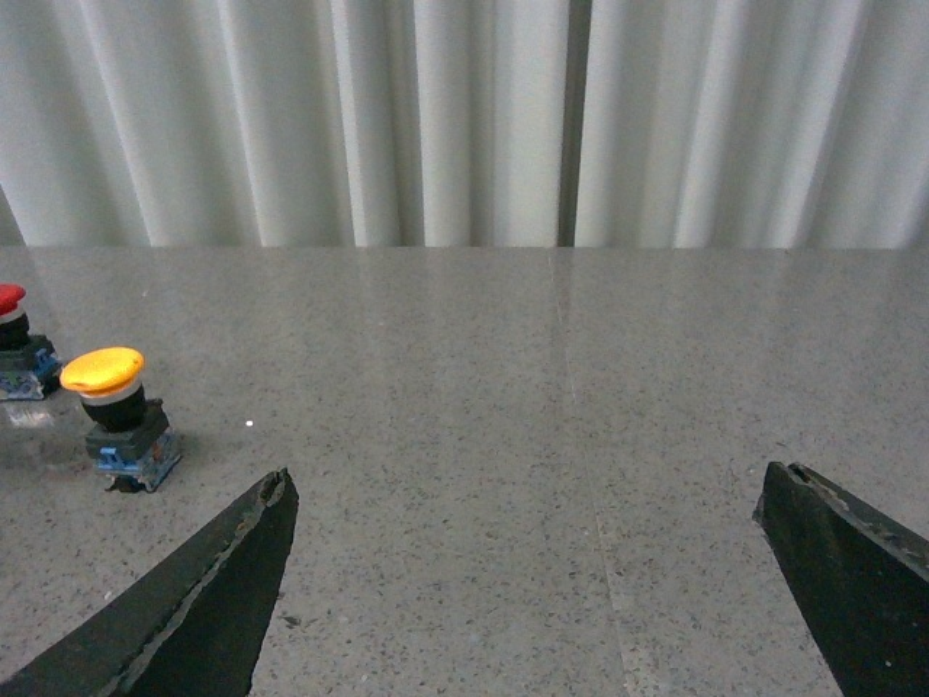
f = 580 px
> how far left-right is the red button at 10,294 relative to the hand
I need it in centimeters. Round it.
31 centimeters left.
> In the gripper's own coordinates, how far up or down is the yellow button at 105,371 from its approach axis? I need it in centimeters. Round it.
8 centimeters down.
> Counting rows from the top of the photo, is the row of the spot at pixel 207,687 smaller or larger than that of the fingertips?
Larger.
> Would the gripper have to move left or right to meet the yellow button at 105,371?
Left.
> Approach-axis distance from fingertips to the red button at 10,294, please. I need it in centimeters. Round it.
27 centimeters.
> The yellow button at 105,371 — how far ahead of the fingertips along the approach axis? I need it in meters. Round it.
0.17 meters.
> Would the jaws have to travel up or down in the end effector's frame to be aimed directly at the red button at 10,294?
Down.
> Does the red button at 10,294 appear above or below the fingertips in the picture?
Above.
